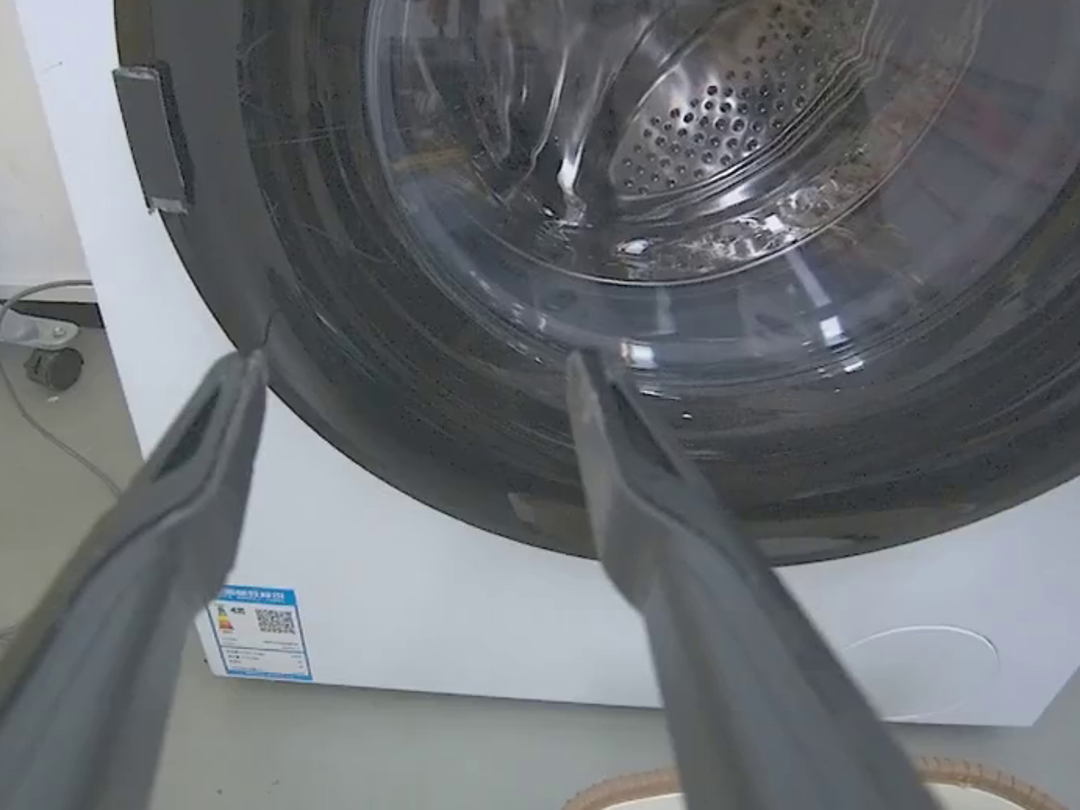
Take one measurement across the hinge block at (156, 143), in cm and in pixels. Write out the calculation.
Real size ≈ 6.1 cm
Endpoints: (138, 65), (173, 211)
Size in pixels = √((173 − 138)² + (211 − 65)²) = 150 px
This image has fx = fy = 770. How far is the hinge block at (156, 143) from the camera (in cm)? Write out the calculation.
Depth = focal length × real size / size in pixels = 770 × 6.1 / 150 = 31.3 cm
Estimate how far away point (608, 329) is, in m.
0.411
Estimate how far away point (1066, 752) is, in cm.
53.5
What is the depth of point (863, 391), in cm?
36.9
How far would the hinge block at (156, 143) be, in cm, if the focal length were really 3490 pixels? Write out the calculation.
Depth = focal length × real size / size in pixels = 3490 × 6.1 / 150 = 141.9 cm
